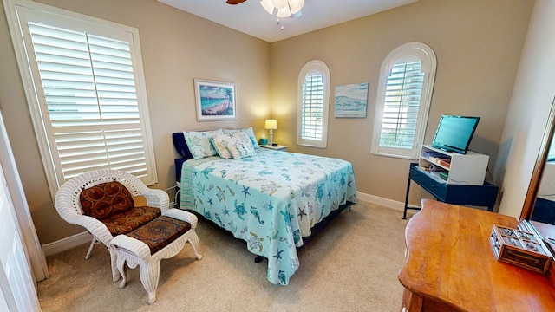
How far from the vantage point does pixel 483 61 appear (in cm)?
229

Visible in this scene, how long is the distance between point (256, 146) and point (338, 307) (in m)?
2.58

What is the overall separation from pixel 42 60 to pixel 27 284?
1.94 metres

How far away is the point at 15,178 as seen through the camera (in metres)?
1.60

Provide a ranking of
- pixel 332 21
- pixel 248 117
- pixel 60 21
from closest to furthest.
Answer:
pixel 60 21, pixel 332 21, pixel 248 117

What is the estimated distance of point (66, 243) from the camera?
2.20 meters

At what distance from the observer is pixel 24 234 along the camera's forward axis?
1.65 m

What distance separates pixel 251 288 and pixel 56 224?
7.23ft

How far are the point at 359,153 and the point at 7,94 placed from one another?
411 cm

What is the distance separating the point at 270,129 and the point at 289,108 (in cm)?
57

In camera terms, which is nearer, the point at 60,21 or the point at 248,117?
the point at 60,21

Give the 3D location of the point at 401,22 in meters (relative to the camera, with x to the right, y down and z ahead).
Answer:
(1.66, -1.79, 2.71)

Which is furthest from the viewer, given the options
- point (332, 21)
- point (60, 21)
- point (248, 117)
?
point (248, 117)

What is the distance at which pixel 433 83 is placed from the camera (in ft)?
8.54

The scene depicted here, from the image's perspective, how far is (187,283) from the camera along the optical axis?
1767mm

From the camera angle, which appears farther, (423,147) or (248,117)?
(248,117)

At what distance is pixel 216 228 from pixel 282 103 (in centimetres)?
275

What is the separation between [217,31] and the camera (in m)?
3.27

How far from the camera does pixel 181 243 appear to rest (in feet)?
6.00

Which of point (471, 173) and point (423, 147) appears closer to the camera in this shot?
point (471, 173)

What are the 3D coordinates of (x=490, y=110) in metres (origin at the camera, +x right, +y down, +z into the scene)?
(2.43, -0.52, 2.31)

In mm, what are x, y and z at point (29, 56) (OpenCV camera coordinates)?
(-2270, -910, 1855)

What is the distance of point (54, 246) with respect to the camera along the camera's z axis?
2.12m
